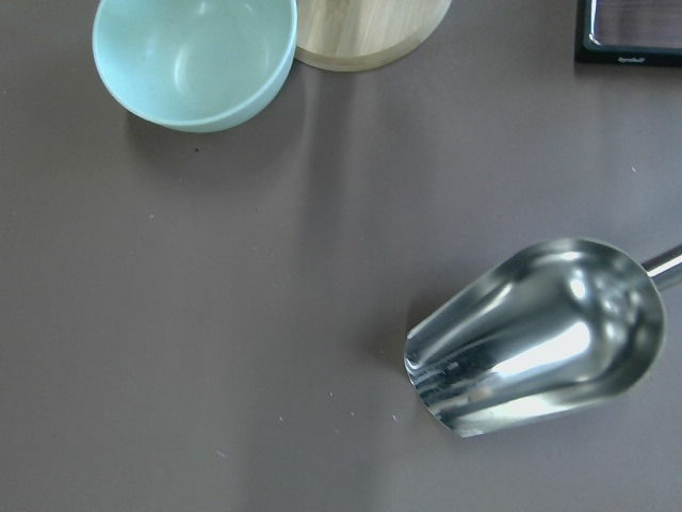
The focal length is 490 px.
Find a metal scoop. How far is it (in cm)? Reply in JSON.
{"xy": [555, 331], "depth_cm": 29.4}
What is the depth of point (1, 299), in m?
0.364
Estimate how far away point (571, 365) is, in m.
0.291
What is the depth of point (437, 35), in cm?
35.0
